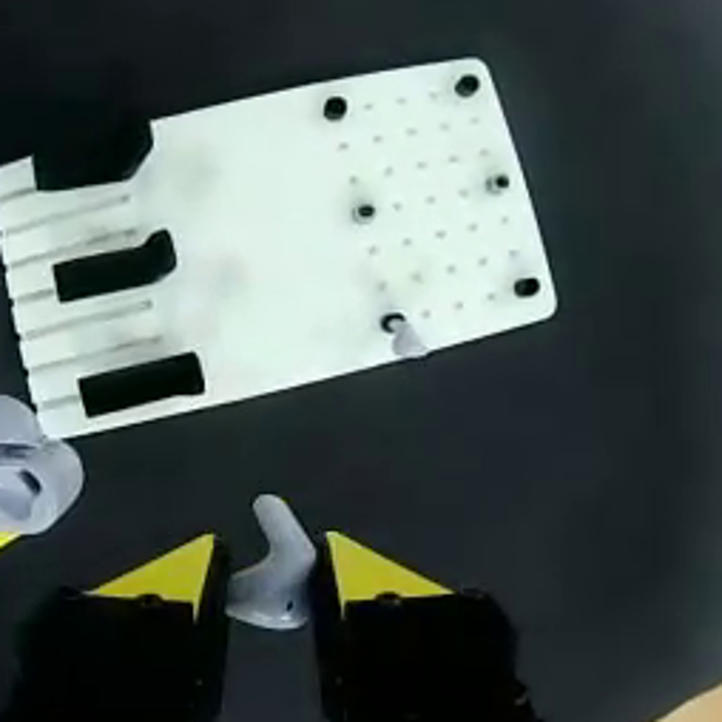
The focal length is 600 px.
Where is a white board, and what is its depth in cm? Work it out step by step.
Position in the image: (285, 285)
Edges: (243, 102), (300, 386)
Size in pixels = √((300 - 243)² + (386 - 102)²) = 290 px
True size ≈ 15.8 cm
Depth = focal length · true size / size in pixels = 600 · 15.8 / 290 = 32.7 cm
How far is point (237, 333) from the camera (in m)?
0.314
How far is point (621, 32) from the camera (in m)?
0.332
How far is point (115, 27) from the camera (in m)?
0.319
